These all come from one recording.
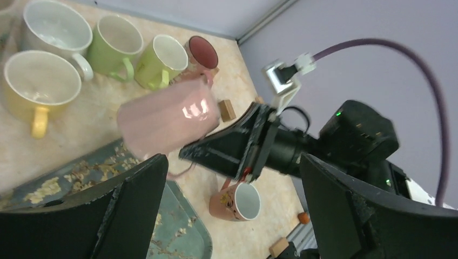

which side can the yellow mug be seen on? Left.
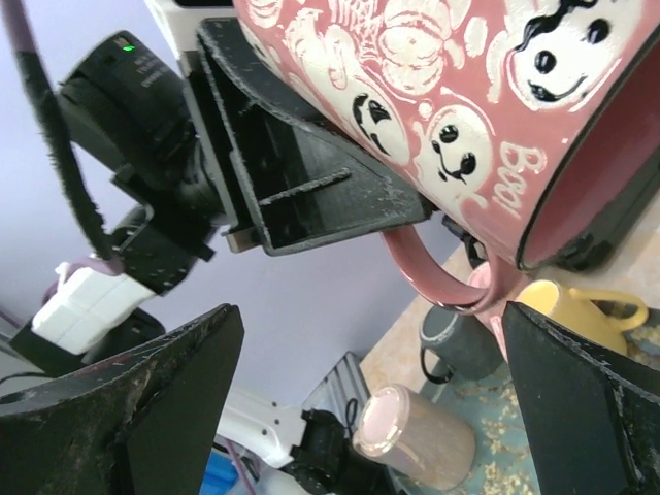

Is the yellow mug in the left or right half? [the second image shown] Right.
